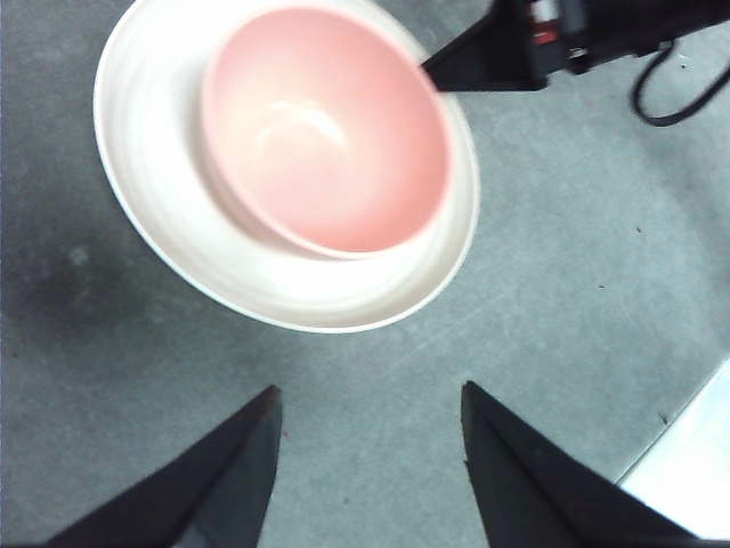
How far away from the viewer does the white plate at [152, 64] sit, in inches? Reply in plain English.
The white plate at [152, 64] sits about 11.0 inches away.

